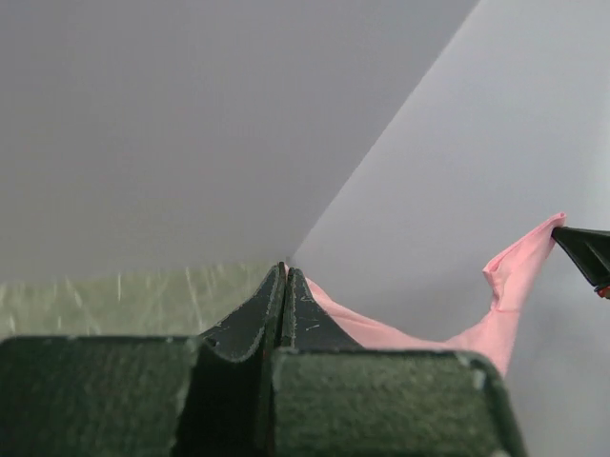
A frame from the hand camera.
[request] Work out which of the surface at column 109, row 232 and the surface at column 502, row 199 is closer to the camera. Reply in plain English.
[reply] Of the surface at column 502, row 199 and the surface at column 109, row 232, the one nearer the lens is the surface at column 109, row 232.
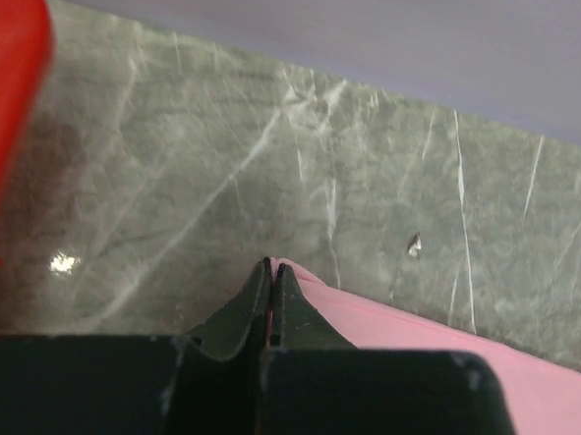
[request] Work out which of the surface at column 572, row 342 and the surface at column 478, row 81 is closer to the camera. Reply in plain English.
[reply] Of the surface at column 478, row 81 and the surface at column 572, row 342, the one nearer the lens is the surface at column 478, row 81.
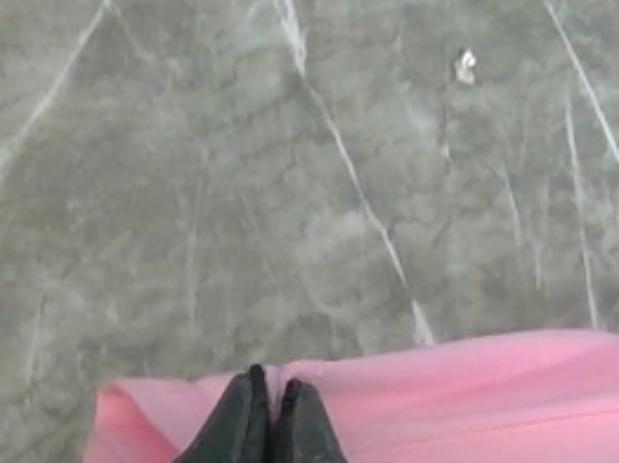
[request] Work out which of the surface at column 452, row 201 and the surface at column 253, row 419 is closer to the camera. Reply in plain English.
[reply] Of the surface at column 253, row 419 and the surface at column 452, row 201, the one nearer the lens is the surface at column 253, row 419.
